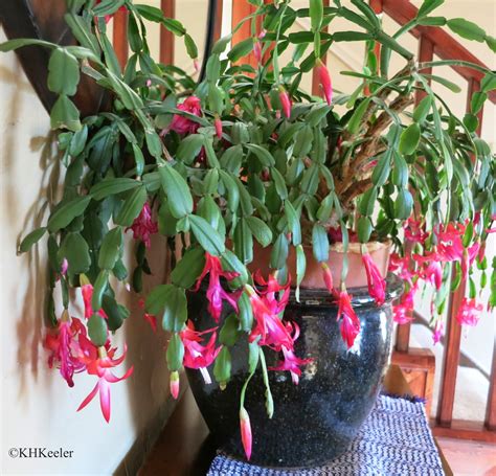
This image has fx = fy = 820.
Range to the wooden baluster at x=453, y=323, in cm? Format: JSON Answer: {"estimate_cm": 191.2}
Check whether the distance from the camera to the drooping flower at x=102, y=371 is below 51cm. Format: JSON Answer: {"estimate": false}
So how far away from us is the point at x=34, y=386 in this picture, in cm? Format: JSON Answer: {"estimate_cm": 77.2}
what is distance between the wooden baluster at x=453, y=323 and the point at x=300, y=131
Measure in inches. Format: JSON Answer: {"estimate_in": 48.1}
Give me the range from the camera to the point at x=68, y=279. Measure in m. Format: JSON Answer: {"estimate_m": 0.758}
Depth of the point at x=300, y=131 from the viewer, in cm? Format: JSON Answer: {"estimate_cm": 80.9}
